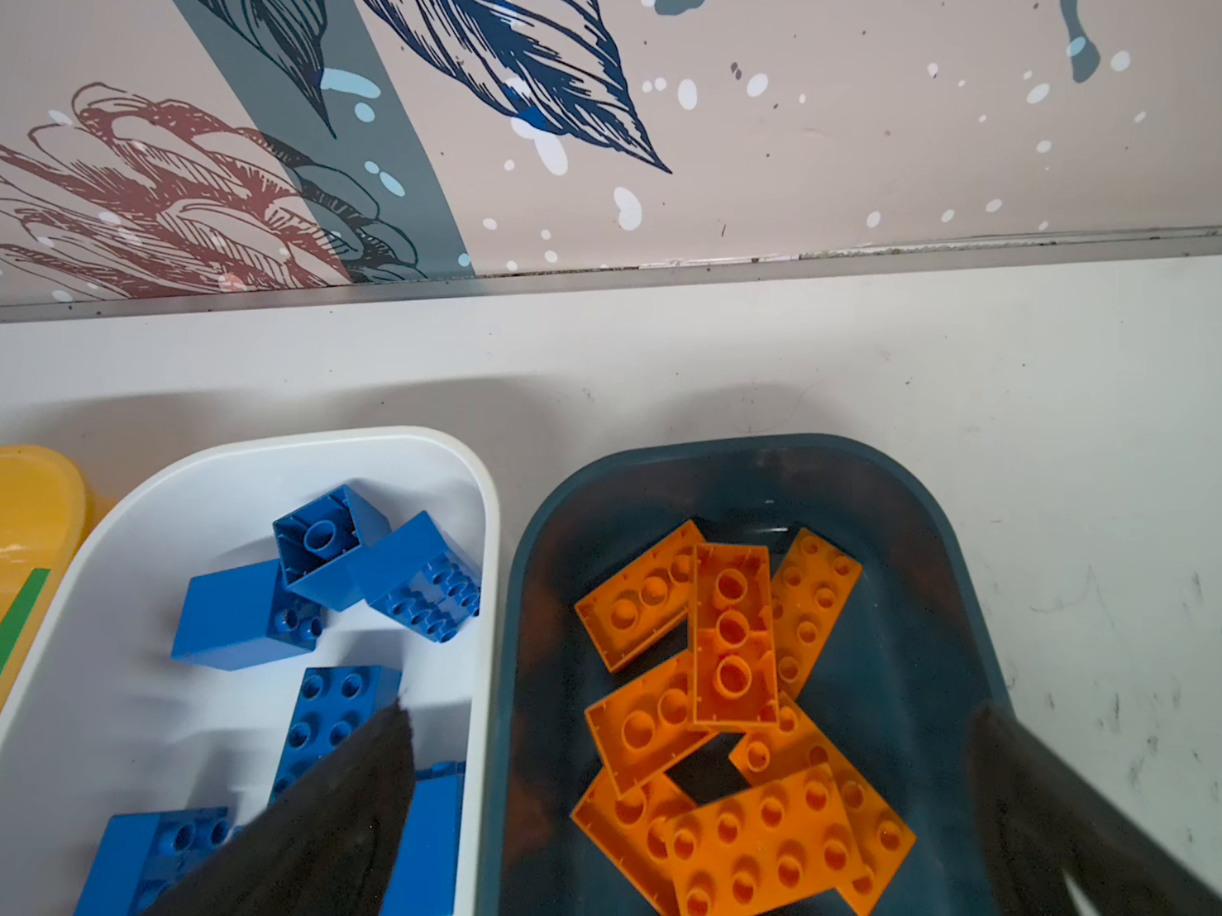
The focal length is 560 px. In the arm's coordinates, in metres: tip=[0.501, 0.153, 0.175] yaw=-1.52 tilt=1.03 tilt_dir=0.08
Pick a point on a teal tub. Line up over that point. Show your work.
Teal tub: at (758, 446)
Where the gripper would land: (710, 766)
Error right in the picture ≈ 0.024 m
Error up in the picture ≈ 0.103 m
Picture right, in the arm's axes = (cos(yaw), sin(yaw)) = (cos(-1.52), sin(-1.52)) = (0.051, -0.999)
Picture up, in the arm's axes = (-sin(yaw), cos(yaw)) = (0.999, 0.051)
Move = error right × picture right + error up × picture up = 0.024 × (0.051, -0.999) + 0.103 × (0.999, 0.051) = (0.104, -0.019) m
Goal = tip + move = (0.501, 0.153) + (0.104, -0.019) = (0.605, 0.134) m
Length of the move = √(0.104² + (-0.019)²) = 0.106 m
Already lined up (within 0.02 m)? 0.106 ≥ 0.02, so no
